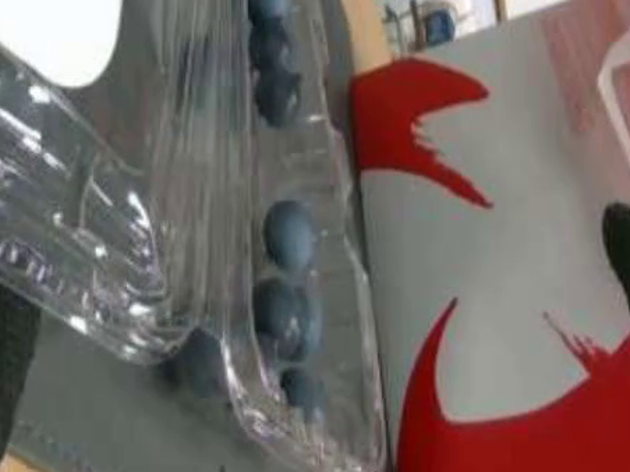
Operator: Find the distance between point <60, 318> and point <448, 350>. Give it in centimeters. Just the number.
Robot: 30
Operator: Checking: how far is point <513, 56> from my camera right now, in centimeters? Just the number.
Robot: 46
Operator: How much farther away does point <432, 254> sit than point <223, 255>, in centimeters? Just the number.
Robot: 24
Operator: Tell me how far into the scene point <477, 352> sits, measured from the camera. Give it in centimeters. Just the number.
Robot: 39
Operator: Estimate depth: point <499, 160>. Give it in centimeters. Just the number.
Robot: 43
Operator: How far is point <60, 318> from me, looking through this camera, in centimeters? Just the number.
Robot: 12
